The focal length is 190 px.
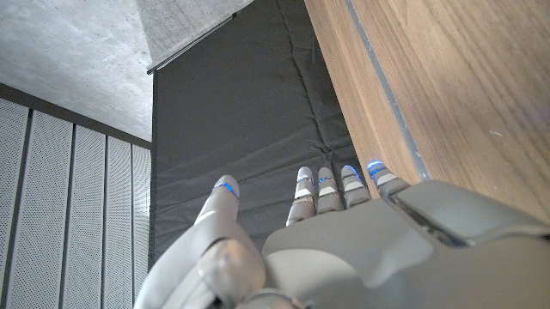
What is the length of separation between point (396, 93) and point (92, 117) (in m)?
1.85

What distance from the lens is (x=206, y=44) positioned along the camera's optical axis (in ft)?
3.16

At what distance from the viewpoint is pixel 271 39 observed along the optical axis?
79.5cm

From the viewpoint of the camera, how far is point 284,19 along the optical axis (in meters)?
0.79

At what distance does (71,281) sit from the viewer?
1.08 metres

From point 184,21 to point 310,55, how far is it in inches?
25.99

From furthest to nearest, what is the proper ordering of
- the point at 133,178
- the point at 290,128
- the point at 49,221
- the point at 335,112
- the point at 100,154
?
the point at 133,178 → the point at 100,154 → the point at 49,221 → the point at 290,128 → the point at 335,112

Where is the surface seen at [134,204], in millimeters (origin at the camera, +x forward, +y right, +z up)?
(1534, -1139, -301)

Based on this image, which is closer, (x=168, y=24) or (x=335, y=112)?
(x=335, y=112)

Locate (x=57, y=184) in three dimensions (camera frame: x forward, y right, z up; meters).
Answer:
(1.122, -1.289, -0.113)

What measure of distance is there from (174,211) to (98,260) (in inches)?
36.34

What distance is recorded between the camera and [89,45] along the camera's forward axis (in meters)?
0.93

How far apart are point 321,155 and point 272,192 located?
205 mm

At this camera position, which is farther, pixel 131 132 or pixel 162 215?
pixel 131 132

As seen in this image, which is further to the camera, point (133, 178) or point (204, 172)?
point (133, 178)

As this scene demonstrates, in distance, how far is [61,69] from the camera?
100.1cm

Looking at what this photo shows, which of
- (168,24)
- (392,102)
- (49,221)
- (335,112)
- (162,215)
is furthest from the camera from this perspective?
(49,221)

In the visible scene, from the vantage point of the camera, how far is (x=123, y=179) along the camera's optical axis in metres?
1.50

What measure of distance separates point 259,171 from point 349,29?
47.9 centimetres

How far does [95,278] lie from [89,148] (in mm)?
787

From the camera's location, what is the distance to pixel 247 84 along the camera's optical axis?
0.80 metres

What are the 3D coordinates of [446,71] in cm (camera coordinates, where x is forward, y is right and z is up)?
(15.2, 13.6, 6.8)

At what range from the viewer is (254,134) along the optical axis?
0.74 metres
